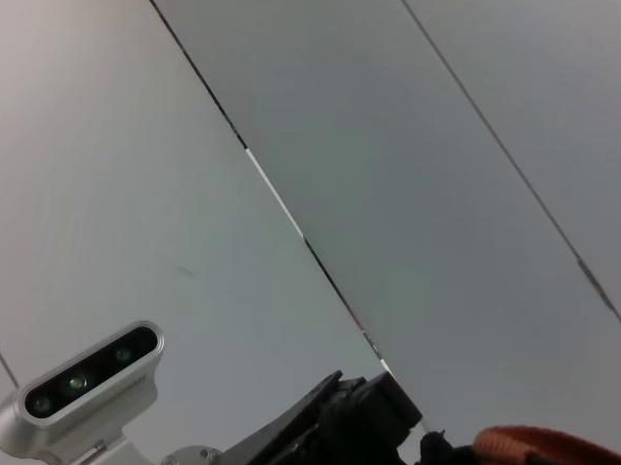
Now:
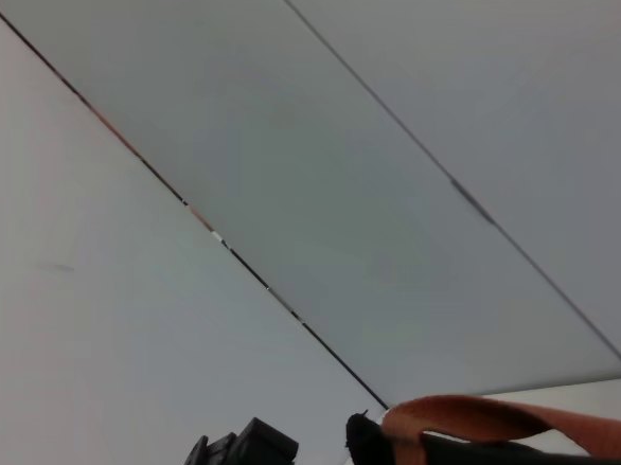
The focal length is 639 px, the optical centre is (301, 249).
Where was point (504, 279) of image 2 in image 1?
[613, 366]
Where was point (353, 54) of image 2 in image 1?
[504, 123]
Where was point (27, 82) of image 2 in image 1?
[190, 101]
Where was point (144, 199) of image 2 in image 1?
[268, 224]
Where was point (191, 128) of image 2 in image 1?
[328, 167]
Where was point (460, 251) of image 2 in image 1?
[572, 330]
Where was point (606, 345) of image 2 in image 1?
out of view
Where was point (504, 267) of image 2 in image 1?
[615, 354]
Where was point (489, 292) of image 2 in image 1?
[593, 377]
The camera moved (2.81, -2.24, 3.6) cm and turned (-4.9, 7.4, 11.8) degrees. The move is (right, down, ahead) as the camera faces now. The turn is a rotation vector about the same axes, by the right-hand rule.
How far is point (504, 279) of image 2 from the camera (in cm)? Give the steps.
Match in image 1: (613, 366)
Lens distortion: small
With the camera's turn undone = (613, 366) rotated by (4.9, -7.4, -11.8) degrees = (525, 252)
Shift in y = 252 - 279 = -27 px
Pixels from centre = 252 - 249 = 3 px
Depth = (focal length * move down - pixels from centre * move ahead) / shift = (639 * (-2.24) - 3 * 3.6) / (-27) = (-1431.36 - 10.8) / (-27) = -1442.16 / (-27) = 53.4 cm
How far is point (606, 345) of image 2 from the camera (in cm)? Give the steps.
Match in image 1: out of view, so can't triangulate
Depth by eye ≈ 51.7 cm
